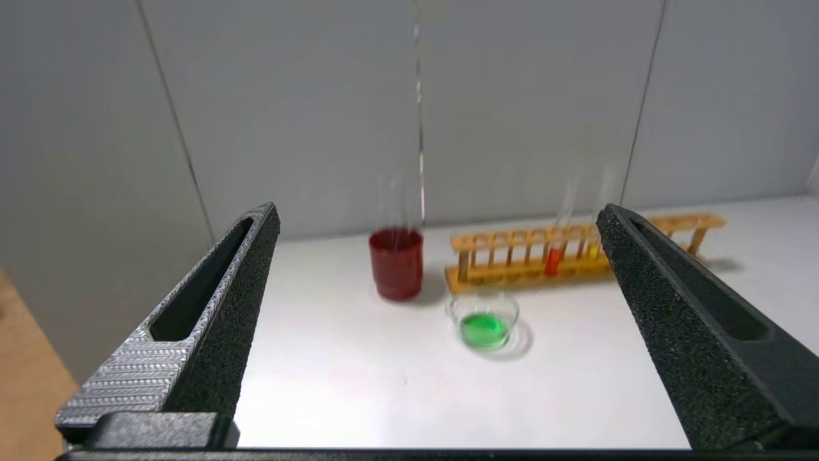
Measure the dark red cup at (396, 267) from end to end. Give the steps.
Physical size ≈ 10.7 cm
Opposite edges: (396, 228), (396, 299)
Size in pixels = 299 − 228 = 71 px
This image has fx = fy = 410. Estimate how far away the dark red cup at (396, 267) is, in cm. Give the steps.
Distance from the camera = focal length × physical size ÷ size in pixels = 410 × 10.7 ÷ 71 = 61.8 cm
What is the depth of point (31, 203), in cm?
73.1
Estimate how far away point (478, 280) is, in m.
0.627
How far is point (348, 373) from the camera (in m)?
0.500
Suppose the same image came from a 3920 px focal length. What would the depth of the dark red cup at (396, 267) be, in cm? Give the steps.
Distance from the camera = focal length × physical size ÷ size in pixels = 3920 × 10.7 ÷ 71 = 590.8 cm
